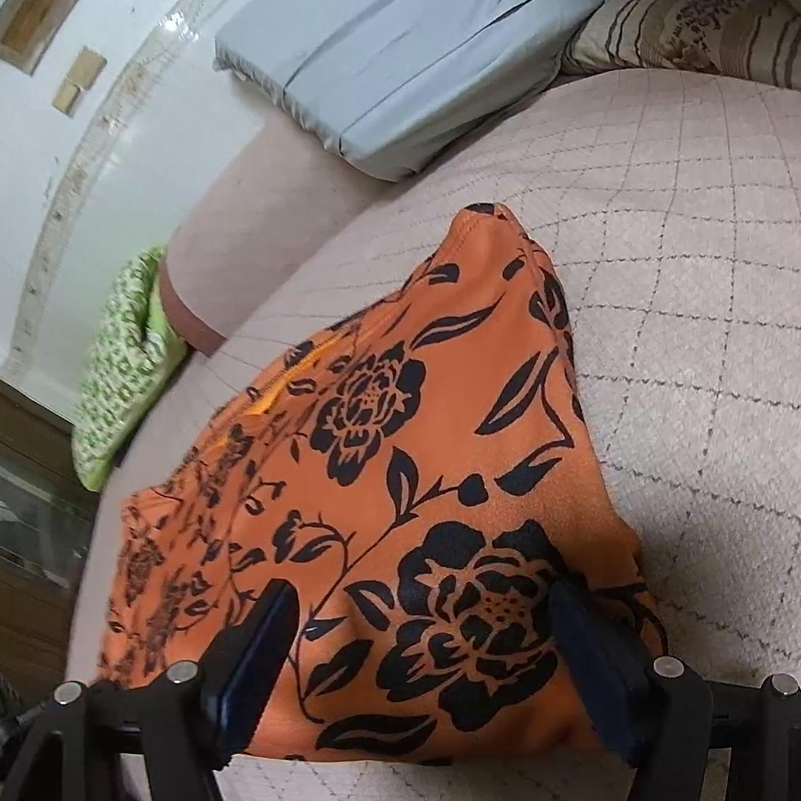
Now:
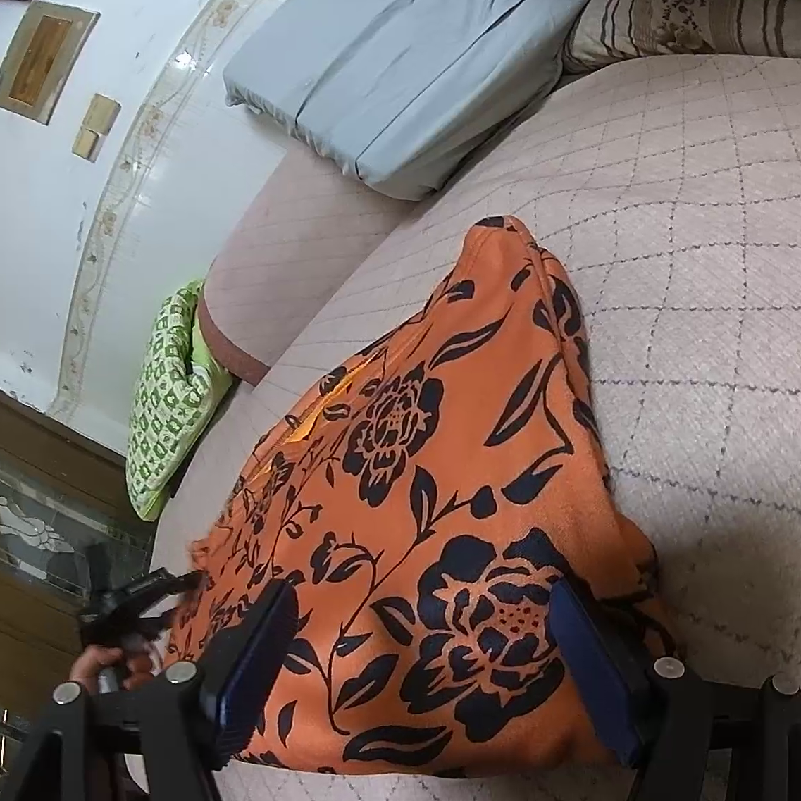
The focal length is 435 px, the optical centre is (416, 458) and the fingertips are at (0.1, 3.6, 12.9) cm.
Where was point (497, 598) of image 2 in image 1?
[484, 586]
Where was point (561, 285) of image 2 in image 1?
[550, 279]
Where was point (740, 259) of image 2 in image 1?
[728, 274]
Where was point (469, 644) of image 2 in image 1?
[451, 632]
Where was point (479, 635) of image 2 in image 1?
[462, 623]
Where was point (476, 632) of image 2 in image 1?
[459, 620]
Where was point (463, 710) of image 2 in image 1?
[448, 699]
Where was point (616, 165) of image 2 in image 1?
[606, 168]
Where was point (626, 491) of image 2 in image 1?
[609, 483]
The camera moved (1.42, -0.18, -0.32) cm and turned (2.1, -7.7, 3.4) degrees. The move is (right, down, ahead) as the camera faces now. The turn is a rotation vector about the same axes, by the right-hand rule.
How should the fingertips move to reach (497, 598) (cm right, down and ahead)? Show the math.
Same point in image 1: (484, 586)
Lens distortion: small
With the camera's turn undone = (484, 586) rotated by (-2.1, 7.7, -3.4) degrees = (555, 602)
Parallax in x = 555 - 497 = 58 px
Pixels from centre = 555 - 416 = 139 px
Depth = (focal length * move right - pixels from centre * move ahead) / parallax = (435 * 1.42 - 139 * (-0.32)) / 58 = (617.7 - (-44.48)) / 58 = 662.18 / 58 = 11.4 cm
Right of the camera ~ 2.2 cm
Down from the camera ~ 3.9 cm
Offset = (right, down, depth) - fingertips = (2.2, 3.9, 11.4) - (0.1, 3.6, 12.9) = (2.1, 0.3, -1.5) cm
Between the fingers? maybe
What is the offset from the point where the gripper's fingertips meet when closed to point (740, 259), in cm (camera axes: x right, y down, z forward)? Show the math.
Same point in image 1: (728, 274)
Lens distortion: significant, but it mostly cancels in the depth
With the camera's turn undone = (728, 274) rotated by (-2.1, 7.7, -3.4) degrees = (807, 251)
Parallax in x = 807 - 740 = 67 px
Pixels from centre = 807 - 416 = 391 px
Depth = (focal length * move right - pixels from centre * move ahead) / parallax = (435 * 1.42 - 391 * (-0.32)) / 67 = (617.7 - (-125.12)) / 67 = 742.82 / 67 = 11.1 cm
Right of the camera ~ 11.6 cm
Down from the camera ~ -7.1 cm
Offset = (right, down, depth) - fingertips = (11.6, -7.1, 11.1) - (0.1, 3.6, 12.9) = (11.5, -10.7, -1.8) cm
Between the fingers? no
